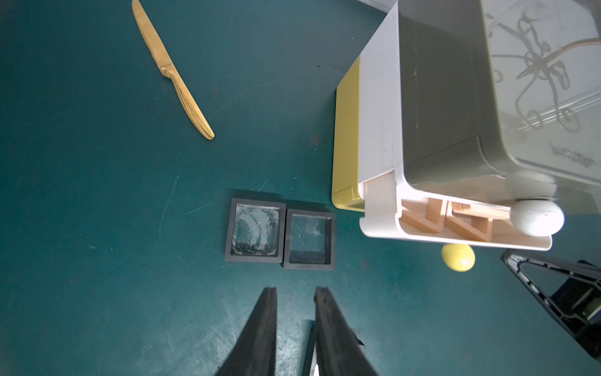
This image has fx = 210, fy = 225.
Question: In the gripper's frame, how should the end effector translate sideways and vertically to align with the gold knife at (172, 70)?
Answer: Left: 16.8 centimeters, up: 8.8 centimeters.

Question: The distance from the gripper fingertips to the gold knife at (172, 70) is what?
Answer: 31.5 centimeters.

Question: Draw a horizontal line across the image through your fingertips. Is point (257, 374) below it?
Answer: Yes.

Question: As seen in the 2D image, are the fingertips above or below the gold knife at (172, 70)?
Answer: Below.

